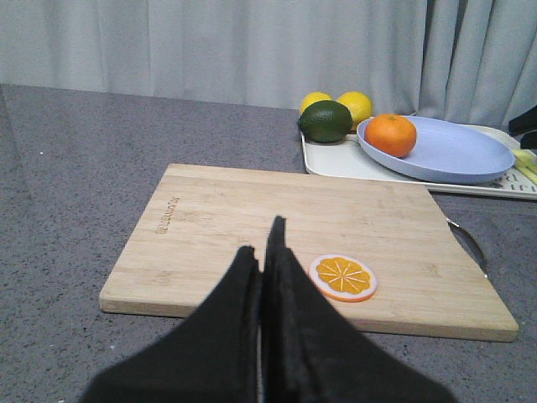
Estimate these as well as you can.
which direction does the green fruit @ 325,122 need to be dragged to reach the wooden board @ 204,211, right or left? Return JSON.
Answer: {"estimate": "left"}
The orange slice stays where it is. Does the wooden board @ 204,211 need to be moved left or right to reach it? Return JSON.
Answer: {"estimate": "right"}
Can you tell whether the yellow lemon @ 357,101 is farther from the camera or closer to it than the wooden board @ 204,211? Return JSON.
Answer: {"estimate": "farther"}
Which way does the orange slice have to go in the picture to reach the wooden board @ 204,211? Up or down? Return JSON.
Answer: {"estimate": "up"}
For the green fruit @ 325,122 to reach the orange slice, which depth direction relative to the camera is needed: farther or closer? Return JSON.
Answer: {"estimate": "closer"}
